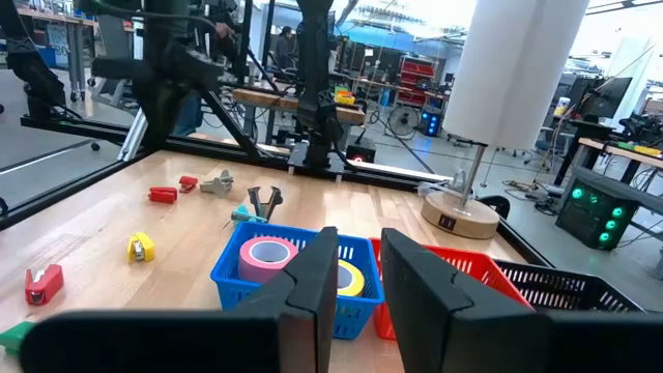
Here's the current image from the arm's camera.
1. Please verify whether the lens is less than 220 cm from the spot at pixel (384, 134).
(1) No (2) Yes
1
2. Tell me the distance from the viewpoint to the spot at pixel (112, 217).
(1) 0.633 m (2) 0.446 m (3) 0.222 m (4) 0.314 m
2
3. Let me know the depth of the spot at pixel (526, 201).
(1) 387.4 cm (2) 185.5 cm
1
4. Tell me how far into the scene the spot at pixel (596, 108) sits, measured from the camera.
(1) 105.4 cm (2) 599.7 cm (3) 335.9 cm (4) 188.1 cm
3
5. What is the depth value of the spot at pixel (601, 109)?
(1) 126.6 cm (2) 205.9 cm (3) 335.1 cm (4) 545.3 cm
3
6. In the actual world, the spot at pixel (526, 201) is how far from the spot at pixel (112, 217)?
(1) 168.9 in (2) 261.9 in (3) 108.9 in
1
